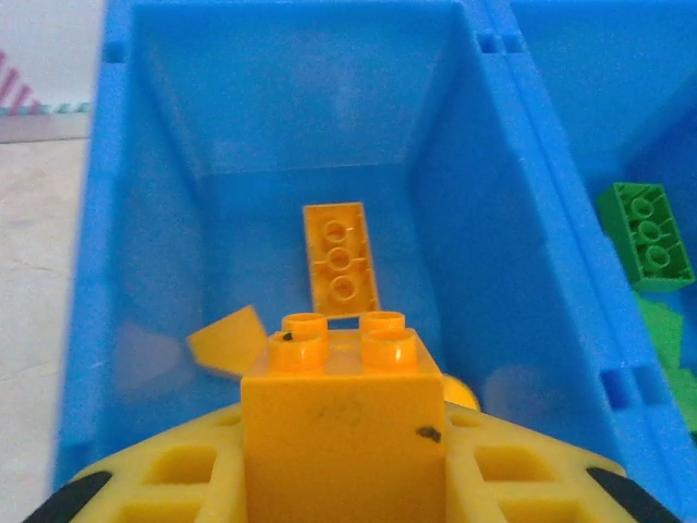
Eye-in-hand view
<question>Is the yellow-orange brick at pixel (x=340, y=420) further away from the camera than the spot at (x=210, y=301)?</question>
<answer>No.</answer>
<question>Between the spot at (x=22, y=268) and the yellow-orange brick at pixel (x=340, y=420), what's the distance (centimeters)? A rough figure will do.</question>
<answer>24</answer>
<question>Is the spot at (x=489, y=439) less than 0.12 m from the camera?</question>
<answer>Yes.</answer>
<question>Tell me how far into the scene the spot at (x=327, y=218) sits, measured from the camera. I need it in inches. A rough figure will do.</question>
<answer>9</answer>
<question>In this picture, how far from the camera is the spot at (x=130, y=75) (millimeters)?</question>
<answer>155</answer>
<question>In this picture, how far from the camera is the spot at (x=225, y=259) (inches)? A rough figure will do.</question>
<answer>9</answer>
